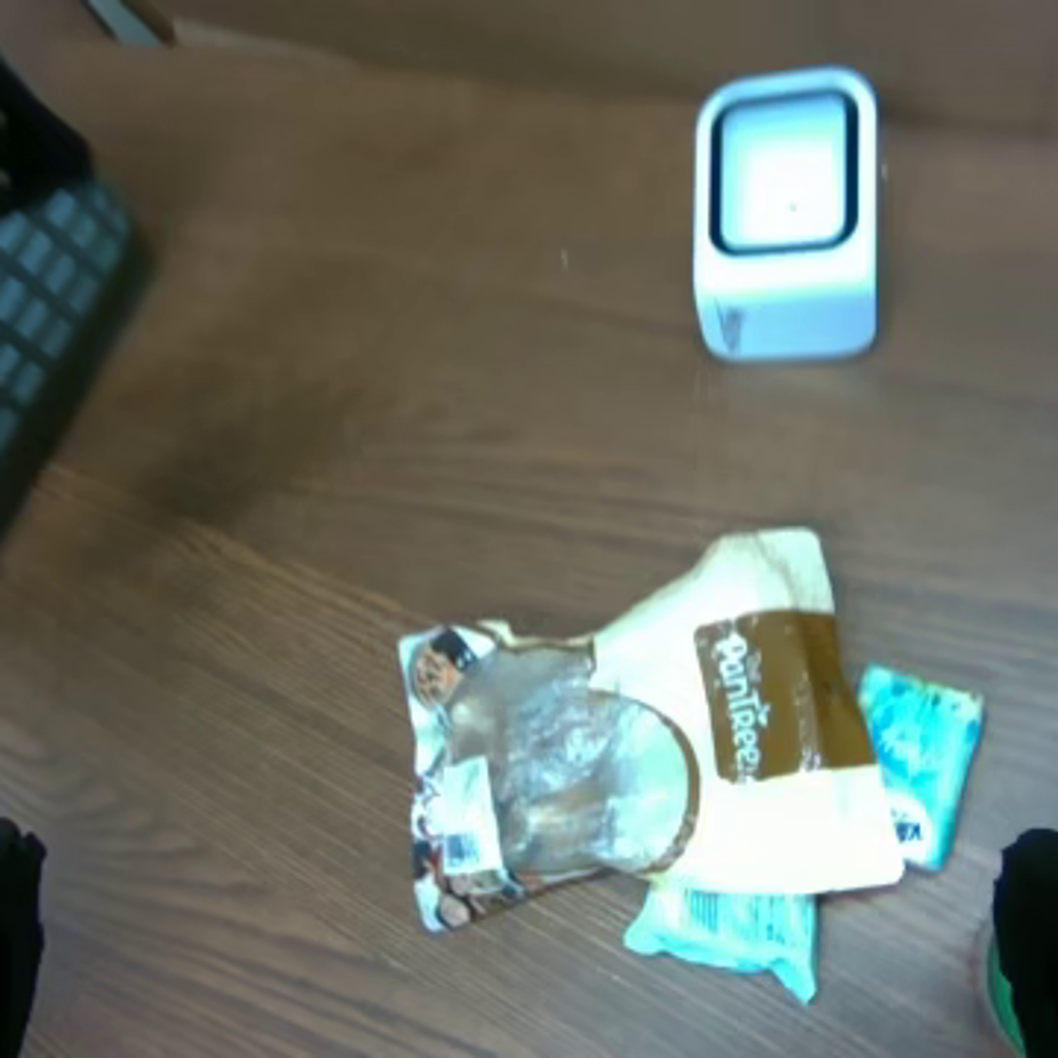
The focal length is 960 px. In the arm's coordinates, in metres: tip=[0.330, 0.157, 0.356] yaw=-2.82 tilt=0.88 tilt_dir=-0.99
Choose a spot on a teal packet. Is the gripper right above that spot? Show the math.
Teal packet: at (747, 936)
Where the gripper would land: (787, 926)
Error right in the picture ≈ -0.016 m
Error up in the picture ≈ -0.004 m
Picture right, in the arm's axes = (cos(yaw), sin(yaw)) = (cos(-2.82), sin(-2.82)) = (-0.949, -0.316)
Picture up, in the arm's axes = (-sin(yaw), cos(yaw)) = (0.316, -0.949)
Move = error right × picture right + error up × picture up = -0.016 × (-0.949, -0.316) + (-0.004) × (0.316, -0.949) = (0.014, 0.009) m
New position = tip + move = (0.330, 0.157) + (0.014, 0.009) = (0.344, 0.166) m
Distance to move = √(0.014² + 0.009²) = 0.017 m
Lined up (within 0.02 m)? 0.017 < 0.02, so yes
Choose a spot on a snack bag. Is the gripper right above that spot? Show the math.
Snack bag: at (650, 747)
Where the gripper would land: (787, 926)
Error right in the picture ≈ -0.048 m
Error up in the picture ≈ 0.071 m
Picture right, in the arm's axes = (cos(yaw), sin(yaw)) = (cos(-2.82), sin(-2.82)) = (-0.949, -0.316)
Picture up, in the arm's axes = (-sin(yaw), cos(yaw)) = (0.316, -0.949)
Move = error right × picture right + error up × picture up = -0.048 × (-0.949, -0.316) + 0.071 × (0.316, -0.949) = (0.068, -0.052) m
New position = tip + move = (0.330, 0.157) + (0.068, -0.052) = (0.398, 0.105) m
Distance to move = √(0.068² + (-0.052)²) = 0.086 m
Lined up (within 0.02 m)? 0.086 ≥ 0.02, so no
